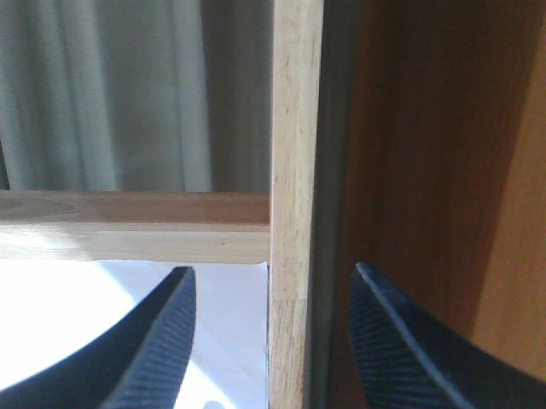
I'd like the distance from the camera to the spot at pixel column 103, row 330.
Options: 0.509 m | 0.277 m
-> 0.277 m
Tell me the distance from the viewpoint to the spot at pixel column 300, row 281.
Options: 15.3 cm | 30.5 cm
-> 15.3 cm
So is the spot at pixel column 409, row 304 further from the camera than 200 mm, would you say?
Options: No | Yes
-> No
